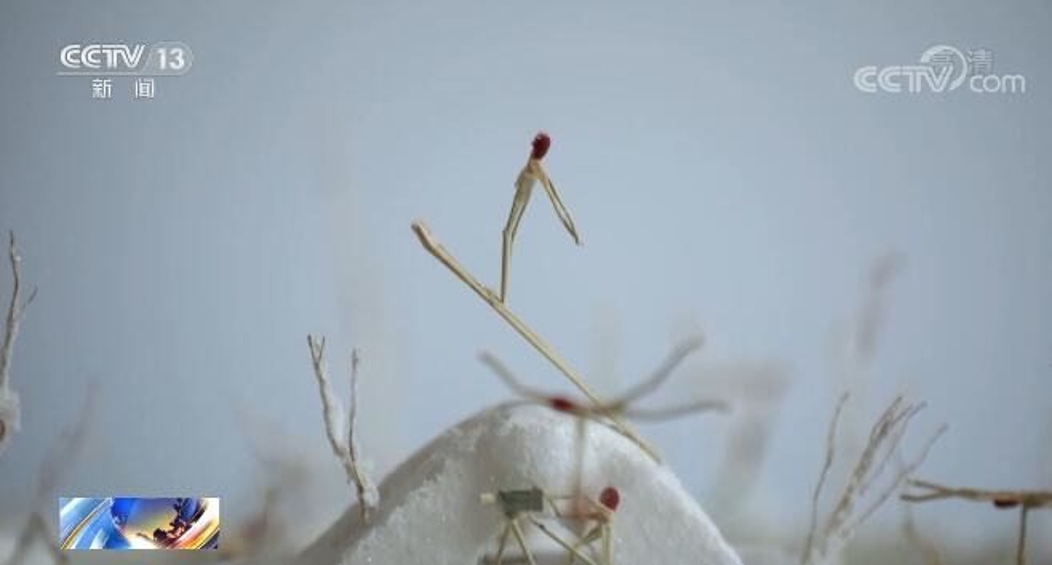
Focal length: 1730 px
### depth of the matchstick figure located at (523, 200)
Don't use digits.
Thirty-two centimetres.

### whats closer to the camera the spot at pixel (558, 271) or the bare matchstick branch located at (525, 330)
The bare matchstick branch located at (525, 330).

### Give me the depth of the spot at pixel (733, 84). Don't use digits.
Forty-two centimetres.

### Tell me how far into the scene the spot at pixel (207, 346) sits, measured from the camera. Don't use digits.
Forty-four centimetres.

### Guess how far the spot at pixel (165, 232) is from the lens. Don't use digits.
Forty-three centimetres.

